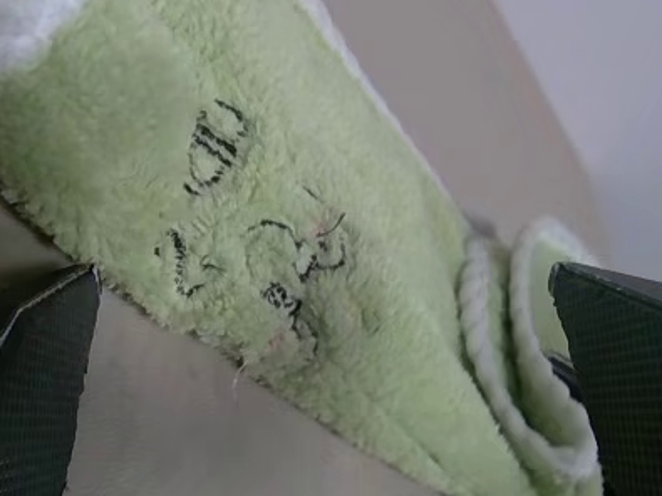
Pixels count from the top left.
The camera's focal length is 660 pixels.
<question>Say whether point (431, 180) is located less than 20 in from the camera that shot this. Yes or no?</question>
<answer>Yes.</answer>
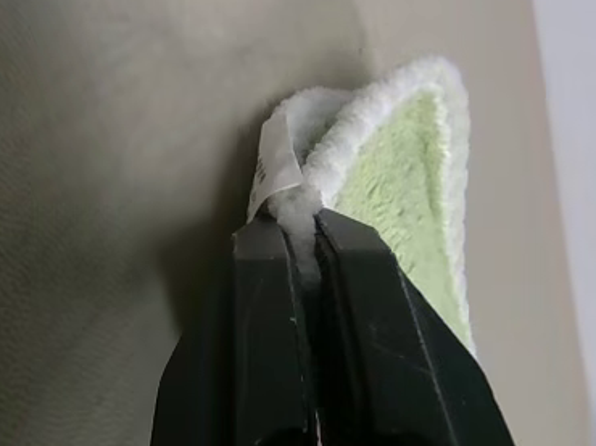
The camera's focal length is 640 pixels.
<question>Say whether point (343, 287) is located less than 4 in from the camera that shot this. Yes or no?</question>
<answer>Yes.</answer>
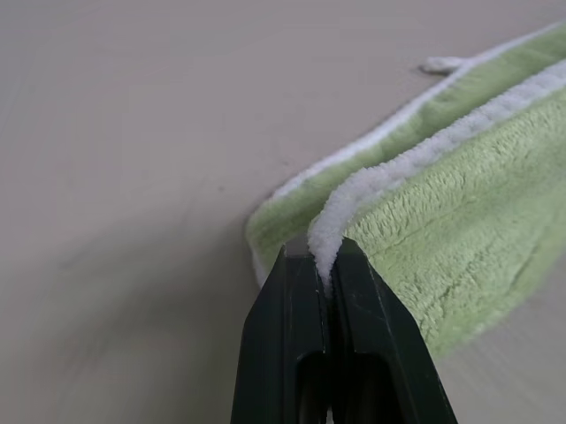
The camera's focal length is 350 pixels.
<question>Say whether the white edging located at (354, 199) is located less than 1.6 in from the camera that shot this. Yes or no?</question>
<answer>No.</answer>
